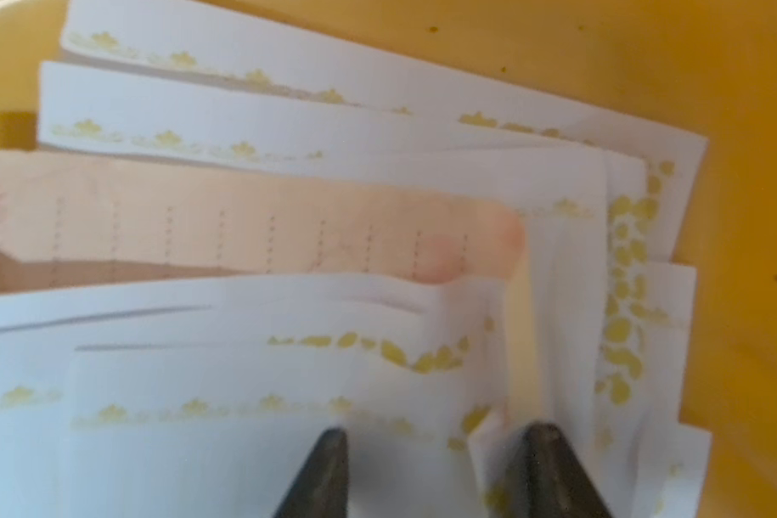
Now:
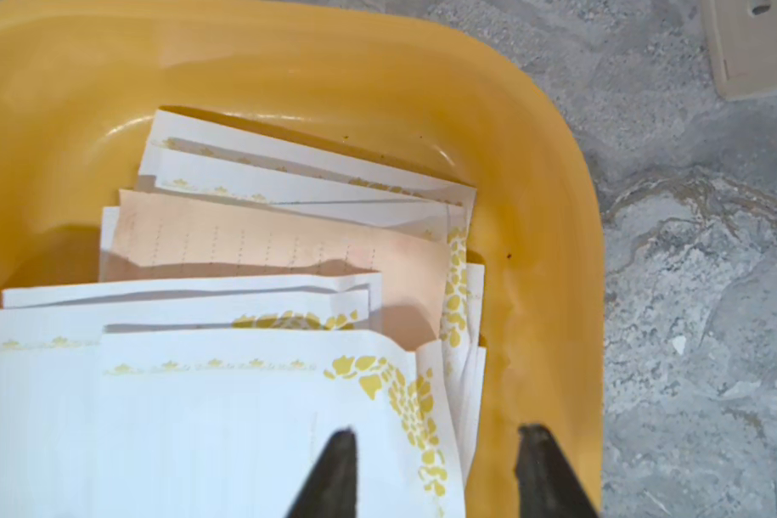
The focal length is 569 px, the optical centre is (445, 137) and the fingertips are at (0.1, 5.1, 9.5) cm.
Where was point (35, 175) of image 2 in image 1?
out of view
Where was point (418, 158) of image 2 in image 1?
[575, 72]
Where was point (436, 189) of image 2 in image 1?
[601, 128]
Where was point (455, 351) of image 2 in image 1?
[619, 412]
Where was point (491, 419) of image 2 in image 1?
out of view
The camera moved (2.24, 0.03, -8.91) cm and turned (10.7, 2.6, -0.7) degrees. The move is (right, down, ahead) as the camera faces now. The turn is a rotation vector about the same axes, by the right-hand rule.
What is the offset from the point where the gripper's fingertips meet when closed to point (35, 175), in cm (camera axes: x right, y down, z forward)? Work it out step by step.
Match in image 1: out of view, so can't triangulate
Depth by eye ≈ 16.1 cm
Right of the camera = (x − centre x) × depth ÷ focal length = (35 − 445) × 16.1 ÷ 569 = -11.6 cm
Down from the camera = (y − centre y) × depth ÷ focal length = (175 − 137) × 16.1 ÷ 569 = 1.1 cm
From the fingertips = (right, down, depth) − fingertips = (-11.6, 1.1, 16.1) − (0.1, 5.1, 9.5) = (-11.7, -4.0, 6.6) cm
Between the fingers? no
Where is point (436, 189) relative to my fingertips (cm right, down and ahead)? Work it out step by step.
Match in image 1: (601, 128)
Lens distortion: small
Corrected for the turn = (601, 128) rotated by (-10.7, -2.6, 0.7) degrees = (575, 236)
Shift in x = 575 − 436 = 139 px
Pixels from centre = 575 − 445 = 130 px
Depth = (focal length × move right − pixels from centre × move ahead) ÷ shift = (569 × 2.24 − 130 × (-8.91)) ÷ 139 = (1274.56 − (-1158.3)) ÷ 139 = 2432.86 ÷ 139 = 17.5 cm
Right of the camera = (x − centre x) × depth ÷ focal length = (436 − 445) × 17.5 ÷ 569 = -0.3 cm
Down from the camera = (y − centre y) × depth ÷ focal length = (189 − 137) × 17.5 ÷ 569 = 1.6 cm
From the fingertips = (right, down, depth) − fingertips = (-0.3, 1.6, 17.5) − (0.1, 5.1, 9.5) = (-0.4, -3.5, 8.0) cm
Between the fingers? no
